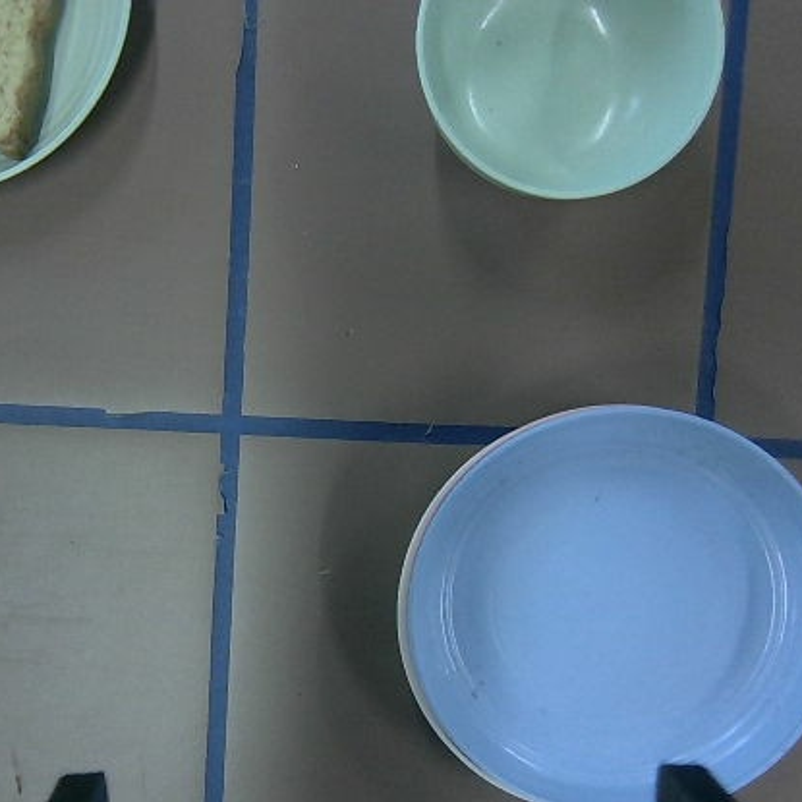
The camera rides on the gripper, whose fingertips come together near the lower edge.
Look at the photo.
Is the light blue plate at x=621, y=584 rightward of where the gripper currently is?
yep

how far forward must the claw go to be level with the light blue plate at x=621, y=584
29.9 centimetres more.

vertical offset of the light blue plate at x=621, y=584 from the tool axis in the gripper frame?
Shift 3.5 centimetres down.

